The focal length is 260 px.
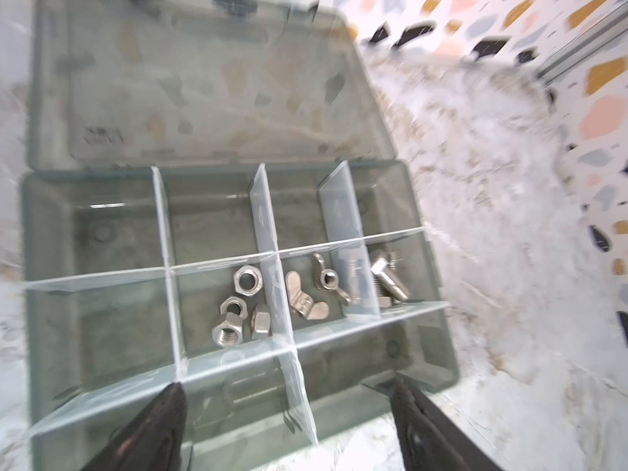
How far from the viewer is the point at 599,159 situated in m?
0.497

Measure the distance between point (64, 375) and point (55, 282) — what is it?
0.065 metres

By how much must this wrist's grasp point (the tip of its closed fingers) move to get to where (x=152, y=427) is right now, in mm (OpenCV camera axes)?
(-36, -4, -26)

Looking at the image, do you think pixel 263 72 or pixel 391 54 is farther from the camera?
pixel 391 54

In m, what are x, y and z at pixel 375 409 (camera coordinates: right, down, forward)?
(0.047, 0.127, 0.206)

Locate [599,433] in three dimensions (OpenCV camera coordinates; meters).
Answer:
(0.365, 0.238, 0.365)

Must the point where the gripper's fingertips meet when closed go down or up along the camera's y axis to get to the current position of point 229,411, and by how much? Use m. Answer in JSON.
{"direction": "down", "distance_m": 0.078}

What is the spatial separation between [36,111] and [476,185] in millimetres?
472

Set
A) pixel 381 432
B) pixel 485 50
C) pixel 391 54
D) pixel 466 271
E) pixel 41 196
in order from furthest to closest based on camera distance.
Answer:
pixel 485 50, pixel 391 54, pixel 466 271, pixel 381 432, pixel 41 196

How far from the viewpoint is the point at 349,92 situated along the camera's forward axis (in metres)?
0.323

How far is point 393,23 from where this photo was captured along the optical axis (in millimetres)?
369

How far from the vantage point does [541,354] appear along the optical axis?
0.354 metres

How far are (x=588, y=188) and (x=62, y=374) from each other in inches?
29.54

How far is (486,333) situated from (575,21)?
1.542ft

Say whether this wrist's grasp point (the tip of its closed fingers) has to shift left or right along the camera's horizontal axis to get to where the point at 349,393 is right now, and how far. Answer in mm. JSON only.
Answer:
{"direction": "right", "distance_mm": 39}

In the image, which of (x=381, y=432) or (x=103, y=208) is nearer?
(x=103, y=208)

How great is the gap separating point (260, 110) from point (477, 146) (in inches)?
12.03

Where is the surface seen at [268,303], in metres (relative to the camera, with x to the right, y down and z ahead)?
(-0.039, 0.055, 0.220)

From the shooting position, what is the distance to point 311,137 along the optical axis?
11.36 inches

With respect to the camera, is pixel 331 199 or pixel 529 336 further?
pixel 529 336

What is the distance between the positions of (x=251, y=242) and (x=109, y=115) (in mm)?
156

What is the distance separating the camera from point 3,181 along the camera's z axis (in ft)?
0.578

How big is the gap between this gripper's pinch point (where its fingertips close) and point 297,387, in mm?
99

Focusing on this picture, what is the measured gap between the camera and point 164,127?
22.9 centimetres

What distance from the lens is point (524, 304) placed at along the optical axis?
0.362m

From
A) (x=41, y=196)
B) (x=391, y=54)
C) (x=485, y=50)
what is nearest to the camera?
(x=41, y=196)

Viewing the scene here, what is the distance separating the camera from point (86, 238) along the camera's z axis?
185 mm
